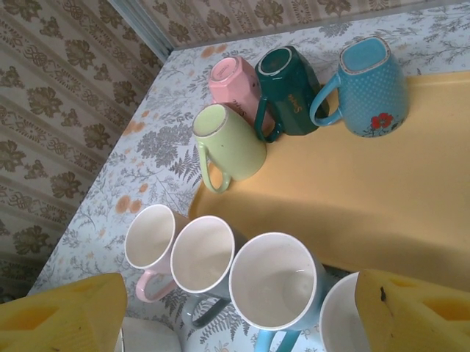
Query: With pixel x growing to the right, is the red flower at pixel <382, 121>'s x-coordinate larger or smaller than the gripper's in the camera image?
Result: Larger.
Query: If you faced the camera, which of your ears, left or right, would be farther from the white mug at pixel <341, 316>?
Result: Right.
